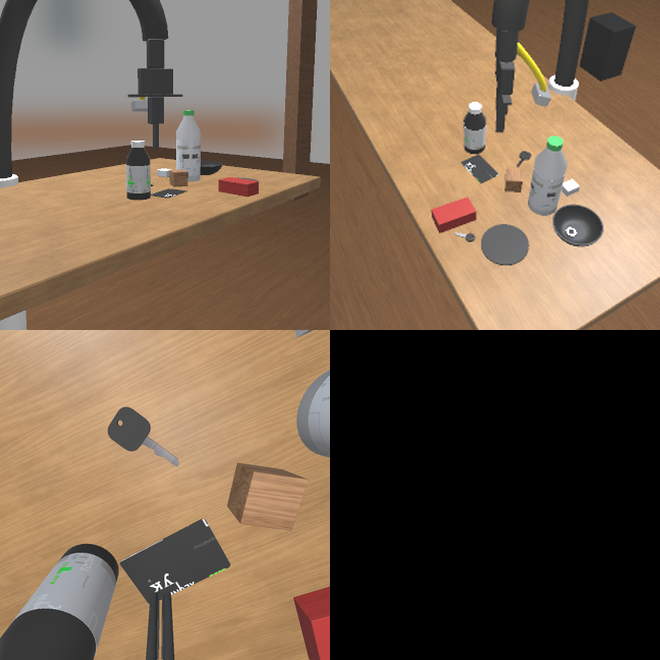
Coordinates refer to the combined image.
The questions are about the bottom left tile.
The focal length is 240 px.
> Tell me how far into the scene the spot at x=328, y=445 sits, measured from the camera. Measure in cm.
Estimated at 15.3cm.
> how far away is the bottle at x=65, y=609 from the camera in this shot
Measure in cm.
Depth: 13.6cm.
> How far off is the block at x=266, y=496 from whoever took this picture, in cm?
About 15.5cm from the camera.
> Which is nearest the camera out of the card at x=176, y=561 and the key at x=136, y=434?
The key is closer to the camera.
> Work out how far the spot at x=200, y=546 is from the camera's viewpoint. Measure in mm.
About 206mm.
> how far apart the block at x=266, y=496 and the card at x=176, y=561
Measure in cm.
About 9.8cm apart.
